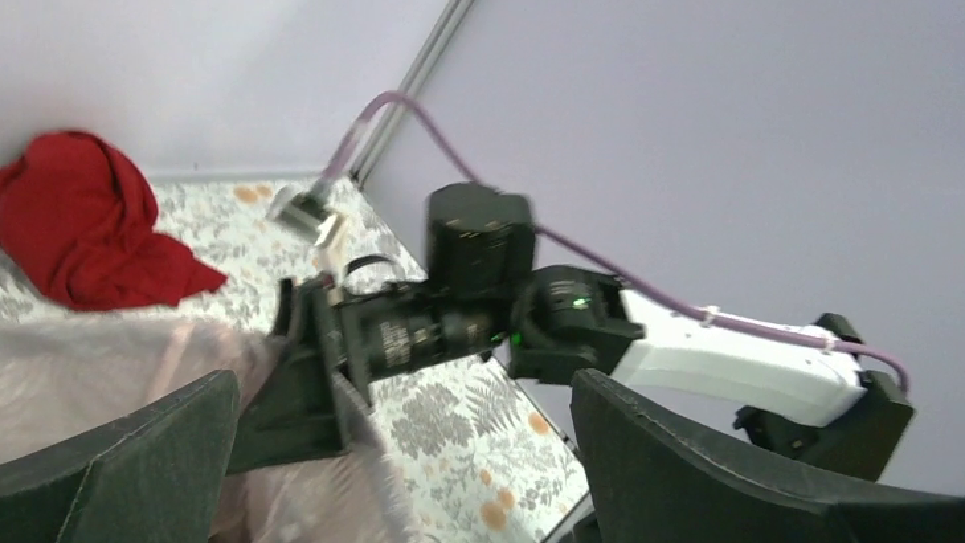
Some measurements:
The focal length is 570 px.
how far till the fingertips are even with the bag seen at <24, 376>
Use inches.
2.4 in

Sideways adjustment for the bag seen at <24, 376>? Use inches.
left by 7.1 in

